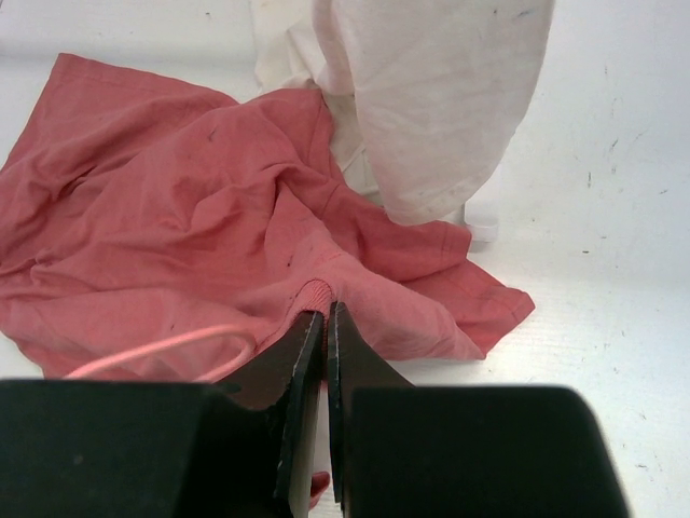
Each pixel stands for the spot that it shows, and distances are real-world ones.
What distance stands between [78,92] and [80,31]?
0.084 meters

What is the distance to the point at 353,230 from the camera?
0.330m

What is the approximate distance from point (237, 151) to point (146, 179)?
90 millimetres

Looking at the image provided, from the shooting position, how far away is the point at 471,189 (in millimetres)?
274

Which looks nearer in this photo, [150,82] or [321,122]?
[321,122]

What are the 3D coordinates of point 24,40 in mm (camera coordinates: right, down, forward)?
(-367, -257, 478)

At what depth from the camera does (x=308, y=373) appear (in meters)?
0.094

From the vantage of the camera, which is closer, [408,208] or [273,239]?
[408,208]

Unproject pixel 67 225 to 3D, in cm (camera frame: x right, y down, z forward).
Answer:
(-26.3, -3.8, 39.6)

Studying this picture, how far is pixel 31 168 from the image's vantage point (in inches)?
15.33

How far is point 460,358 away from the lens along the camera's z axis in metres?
0.305

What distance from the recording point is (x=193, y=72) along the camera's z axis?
0.448 metres

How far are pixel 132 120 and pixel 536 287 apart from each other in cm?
41.0

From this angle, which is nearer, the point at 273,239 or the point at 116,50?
the point at 273,239

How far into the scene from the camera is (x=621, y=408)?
13.25 inches

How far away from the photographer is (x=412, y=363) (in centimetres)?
36.0

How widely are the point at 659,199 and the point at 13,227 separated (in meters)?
0.587
